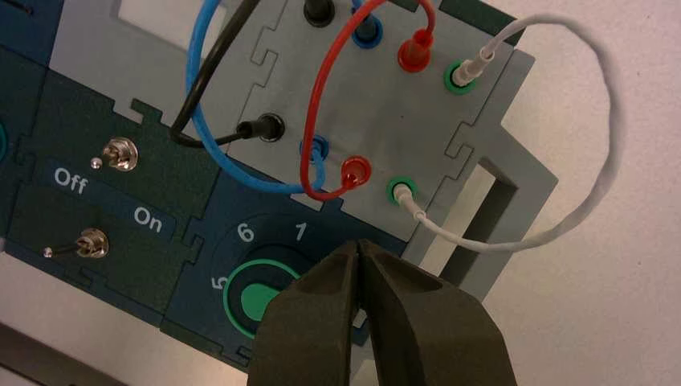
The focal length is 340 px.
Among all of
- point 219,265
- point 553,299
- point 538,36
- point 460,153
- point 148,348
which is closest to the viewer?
point 460,153

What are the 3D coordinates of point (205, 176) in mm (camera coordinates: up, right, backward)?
(9, -66, -170)

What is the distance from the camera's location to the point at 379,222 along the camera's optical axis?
166 mm

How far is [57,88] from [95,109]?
22mm

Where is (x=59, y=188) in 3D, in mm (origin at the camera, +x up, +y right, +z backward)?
(3, -148, -180)

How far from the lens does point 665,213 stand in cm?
23.0

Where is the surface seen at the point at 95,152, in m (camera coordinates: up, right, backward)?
(0.022, -0.124, -0.174)

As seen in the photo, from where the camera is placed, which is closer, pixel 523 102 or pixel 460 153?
pixel 460 153

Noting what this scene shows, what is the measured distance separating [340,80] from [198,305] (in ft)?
0.457

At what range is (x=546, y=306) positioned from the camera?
0.255m

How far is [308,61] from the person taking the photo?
15.5cm

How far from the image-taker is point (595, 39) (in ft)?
0.704

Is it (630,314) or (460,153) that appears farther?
(630,314)

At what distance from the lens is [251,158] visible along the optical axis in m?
0.166

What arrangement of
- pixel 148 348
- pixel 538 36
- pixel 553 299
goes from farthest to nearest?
1. pixel 148 348
2. pixel 553 299
3. pixel 538 36

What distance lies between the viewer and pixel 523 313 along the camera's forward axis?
0.259m

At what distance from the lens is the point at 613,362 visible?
0.844ft

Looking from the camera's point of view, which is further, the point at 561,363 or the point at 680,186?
the point at 561,363

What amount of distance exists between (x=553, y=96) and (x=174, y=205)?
0.243m

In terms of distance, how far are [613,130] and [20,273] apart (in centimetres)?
48.5

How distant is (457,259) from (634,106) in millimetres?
163

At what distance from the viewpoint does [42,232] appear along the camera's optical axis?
0.612ft
